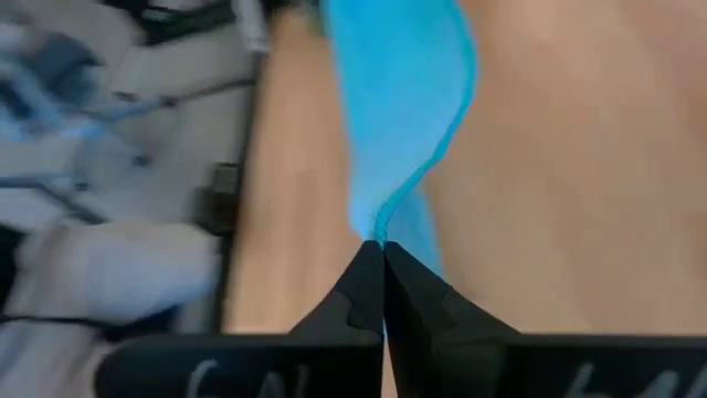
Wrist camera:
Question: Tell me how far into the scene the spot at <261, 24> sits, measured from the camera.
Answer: 0.596 meters, roughly.

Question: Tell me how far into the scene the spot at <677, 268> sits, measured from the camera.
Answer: 0.278 meters, roughly.

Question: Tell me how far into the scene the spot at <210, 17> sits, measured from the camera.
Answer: 0.661 meters, roughly.

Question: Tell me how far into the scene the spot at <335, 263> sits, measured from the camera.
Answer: 0.372 meters, roughly.

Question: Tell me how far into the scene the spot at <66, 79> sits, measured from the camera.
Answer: 1.574 meters, roughly.

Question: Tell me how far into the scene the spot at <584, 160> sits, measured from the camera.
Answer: 0.339 meters, roughly.

